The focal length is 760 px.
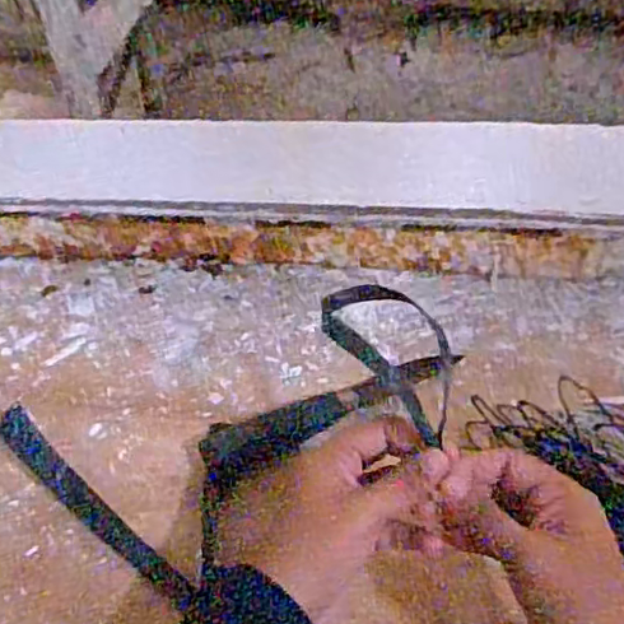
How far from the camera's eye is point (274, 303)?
590mm

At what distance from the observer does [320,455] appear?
19.02 inches

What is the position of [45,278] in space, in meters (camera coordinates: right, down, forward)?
(-0.221, -0.027, 0.609)

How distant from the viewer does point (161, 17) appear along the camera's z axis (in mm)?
1587

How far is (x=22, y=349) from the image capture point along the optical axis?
0.553 metres

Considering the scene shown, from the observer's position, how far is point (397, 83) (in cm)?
229.8

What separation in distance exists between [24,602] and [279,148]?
0.403 m

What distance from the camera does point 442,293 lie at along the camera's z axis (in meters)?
0.603

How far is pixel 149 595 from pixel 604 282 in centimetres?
41.4

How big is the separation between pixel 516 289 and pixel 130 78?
1345 mm

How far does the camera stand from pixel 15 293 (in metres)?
0.593

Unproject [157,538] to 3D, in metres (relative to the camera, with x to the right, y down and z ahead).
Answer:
(-0.096, 0.140, 0.448)

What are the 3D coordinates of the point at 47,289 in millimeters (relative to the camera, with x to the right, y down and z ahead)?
(-216, -17, 599)

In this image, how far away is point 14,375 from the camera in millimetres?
537

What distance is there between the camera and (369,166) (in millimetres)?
648
